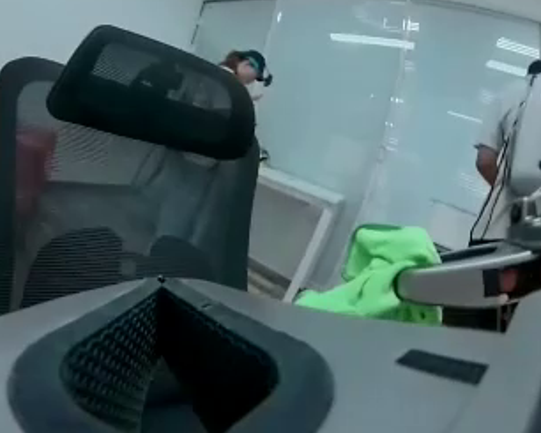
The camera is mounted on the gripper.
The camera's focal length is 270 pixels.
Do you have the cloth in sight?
yes
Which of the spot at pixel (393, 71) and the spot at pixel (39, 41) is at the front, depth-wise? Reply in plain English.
Looking at the spot at pixel (393, 71) and the spot at pixel (39, 41), the camera sits closer to the spot at pixel (39, 41).
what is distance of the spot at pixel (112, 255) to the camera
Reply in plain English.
The z-distance from the camera to the spot at pixel (112, 255) is 345 millimetres.
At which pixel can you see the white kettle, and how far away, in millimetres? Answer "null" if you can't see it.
null
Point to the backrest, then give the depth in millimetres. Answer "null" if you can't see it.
(129, 149), 379 millimetres
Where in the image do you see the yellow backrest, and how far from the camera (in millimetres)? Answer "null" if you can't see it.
null
